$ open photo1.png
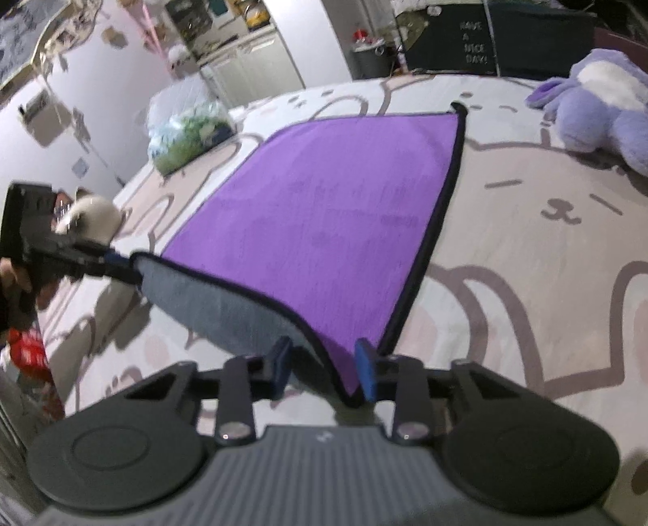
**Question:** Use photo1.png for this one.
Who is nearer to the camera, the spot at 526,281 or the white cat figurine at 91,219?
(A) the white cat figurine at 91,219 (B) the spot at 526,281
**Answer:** B

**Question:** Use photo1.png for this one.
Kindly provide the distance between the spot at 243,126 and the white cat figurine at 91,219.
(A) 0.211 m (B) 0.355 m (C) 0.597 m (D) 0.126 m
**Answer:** B

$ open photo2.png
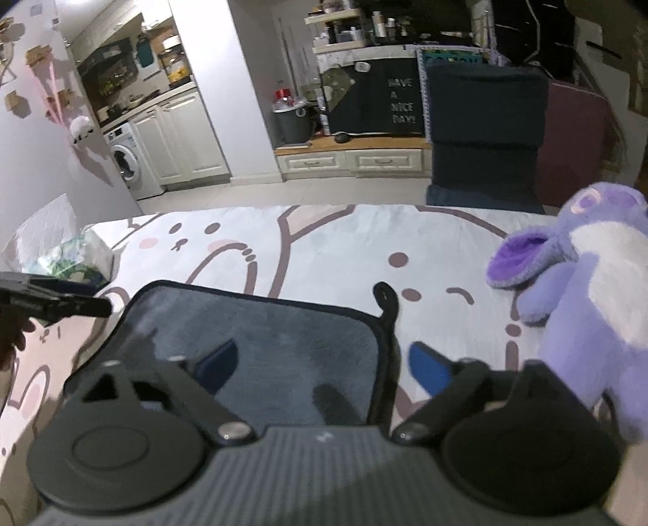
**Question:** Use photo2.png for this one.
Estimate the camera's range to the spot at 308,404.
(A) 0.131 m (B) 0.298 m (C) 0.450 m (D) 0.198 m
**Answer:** D

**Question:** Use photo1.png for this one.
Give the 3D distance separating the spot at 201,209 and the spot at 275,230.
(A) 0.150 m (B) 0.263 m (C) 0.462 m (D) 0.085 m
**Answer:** A

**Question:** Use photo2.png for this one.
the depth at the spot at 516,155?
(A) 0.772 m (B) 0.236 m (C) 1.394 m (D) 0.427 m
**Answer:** A

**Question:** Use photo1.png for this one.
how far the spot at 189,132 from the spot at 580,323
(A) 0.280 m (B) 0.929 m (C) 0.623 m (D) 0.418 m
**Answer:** C

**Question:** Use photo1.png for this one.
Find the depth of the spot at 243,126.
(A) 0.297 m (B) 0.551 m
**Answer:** B

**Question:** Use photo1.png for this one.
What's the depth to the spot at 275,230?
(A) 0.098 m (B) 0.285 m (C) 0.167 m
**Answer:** B

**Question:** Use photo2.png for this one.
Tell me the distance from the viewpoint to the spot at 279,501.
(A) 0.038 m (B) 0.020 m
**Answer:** A

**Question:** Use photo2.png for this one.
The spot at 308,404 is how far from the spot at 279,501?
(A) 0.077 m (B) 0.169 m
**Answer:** B

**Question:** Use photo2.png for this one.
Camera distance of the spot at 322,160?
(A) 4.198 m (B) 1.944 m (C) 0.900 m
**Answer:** B

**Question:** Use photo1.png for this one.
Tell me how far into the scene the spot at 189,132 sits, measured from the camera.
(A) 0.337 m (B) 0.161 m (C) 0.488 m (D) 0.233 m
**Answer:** C

